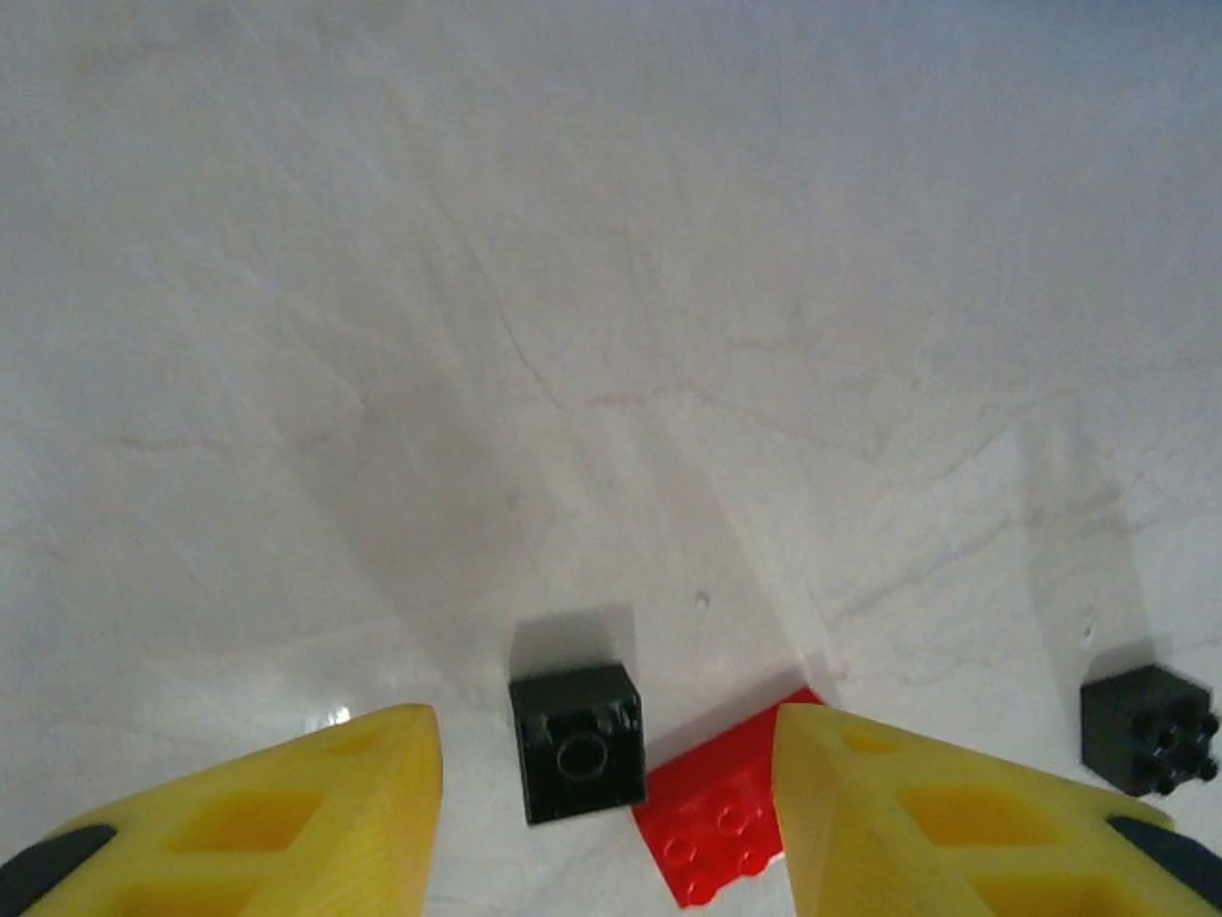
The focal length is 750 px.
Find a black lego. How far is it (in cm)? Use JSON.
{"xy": [575, 744], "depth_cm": 18.9}
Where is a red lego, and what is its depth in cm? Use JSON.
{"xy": [724, 833], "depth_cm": 20.5}
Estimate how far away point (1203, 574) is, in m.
0.250
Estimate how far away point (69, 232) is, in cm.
16.2
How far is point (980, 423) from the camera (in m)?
0.220
